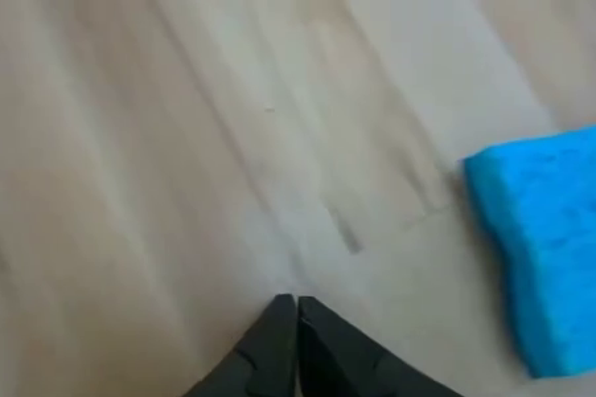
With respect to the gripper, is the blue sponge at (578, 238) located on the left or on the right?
right
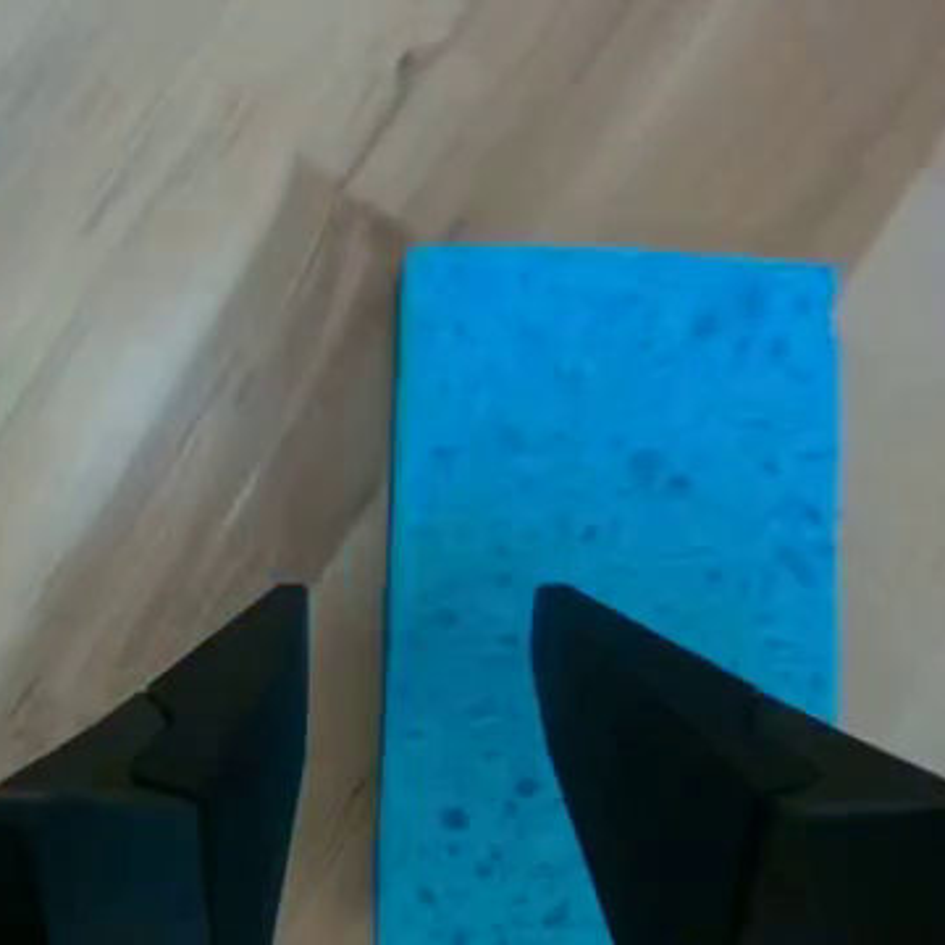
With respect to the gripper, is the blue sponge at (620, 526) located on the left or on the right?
right
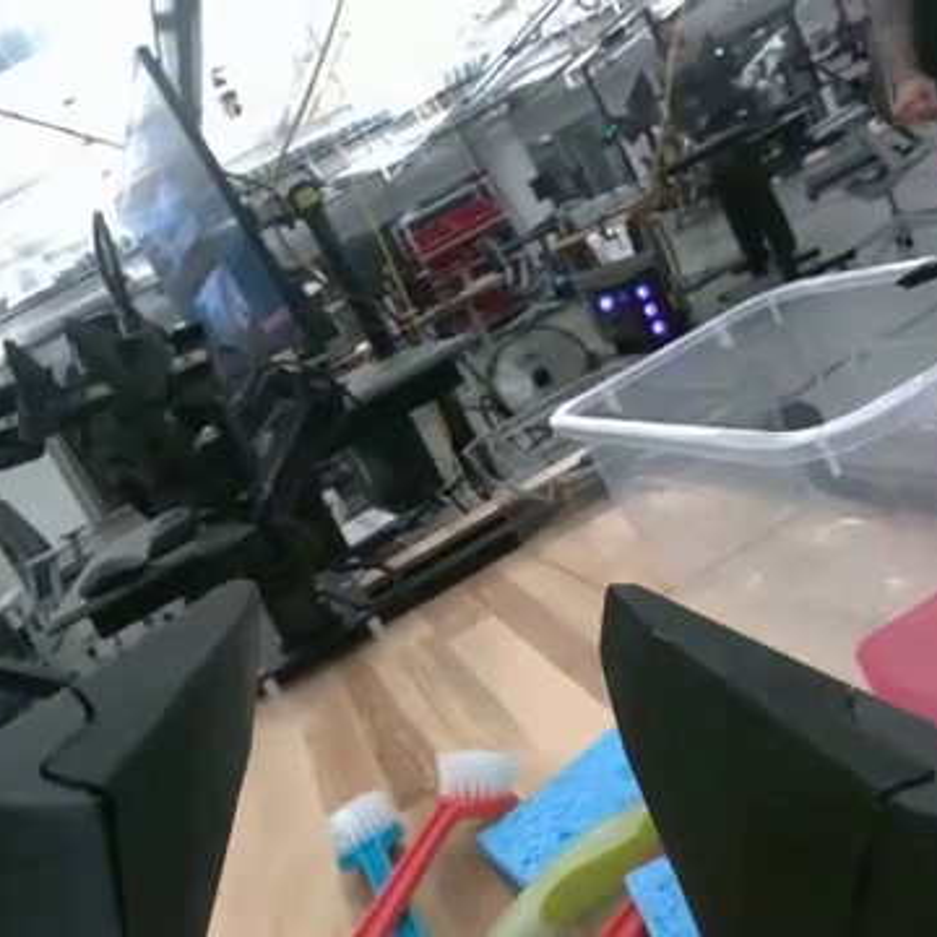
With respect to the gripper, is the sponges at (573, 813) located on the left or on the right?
right
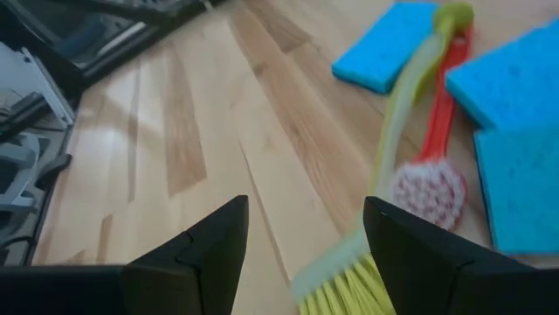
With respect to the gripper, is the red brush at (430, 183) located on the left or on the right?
right
